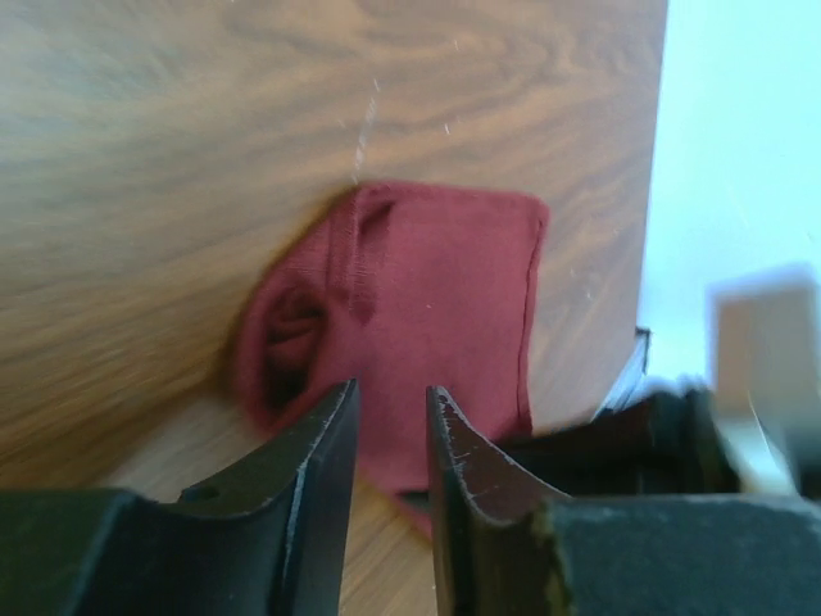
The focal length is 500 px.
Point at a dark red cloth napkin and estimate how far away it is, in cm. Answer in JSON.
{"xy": [406, 295], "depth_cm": 22.9}
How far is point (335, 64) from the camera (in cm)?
17.4
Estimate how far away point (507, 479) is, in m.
0.08
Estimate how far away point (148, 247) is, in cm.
13.2
